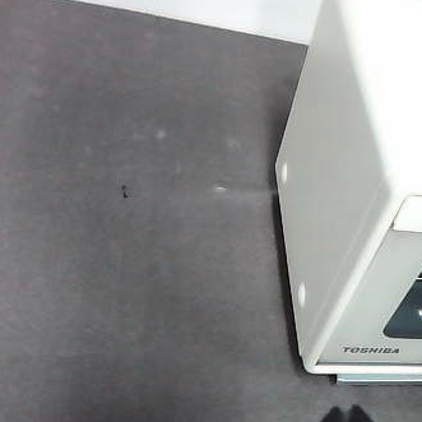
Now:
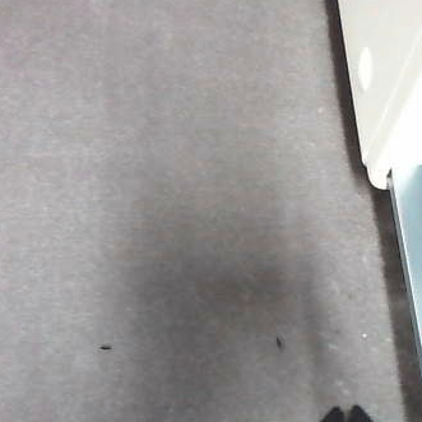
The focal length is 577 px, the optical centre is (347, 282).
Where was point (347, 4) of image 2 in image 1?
[290, 250]
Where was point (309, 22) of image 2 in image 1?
[264, 256]
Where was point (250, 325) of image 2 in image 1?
out of view
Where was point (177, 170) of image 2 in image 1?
[166, 363]
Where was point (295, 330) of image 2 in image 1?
out of view
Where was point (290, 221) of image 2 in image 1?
[246, 399]
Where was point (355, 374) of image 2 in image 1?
out of view
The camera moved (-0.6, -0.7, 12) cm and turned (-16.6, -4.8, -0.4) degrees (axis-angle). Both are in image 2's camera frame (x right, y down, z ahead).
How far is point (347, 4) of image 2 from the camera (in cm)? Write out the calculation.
Match in image 1: (290, 250)
Lens distortion: small
Corrected for the turn = (290, 250) rotated by (16.6, 4.8, 0.4) degrees = (338, 75)
Disparity in y = 75 - 4 = 71 px
Pixels from centre = 75 - 282 = -207 px
Depth = (focal length × move down - pixels from centre × move ahead) / disparity = (577 × (-0.7) - (-207) × 12) / 71 = (-403.9 - (-2484)) / 71 = 2080.1 / 71 = 29.3 cm
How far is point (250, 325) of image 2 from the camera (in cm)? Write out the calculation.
Match in image 1: out of view, so can't triangulate
Depth by eye ≈ 26.6 cm
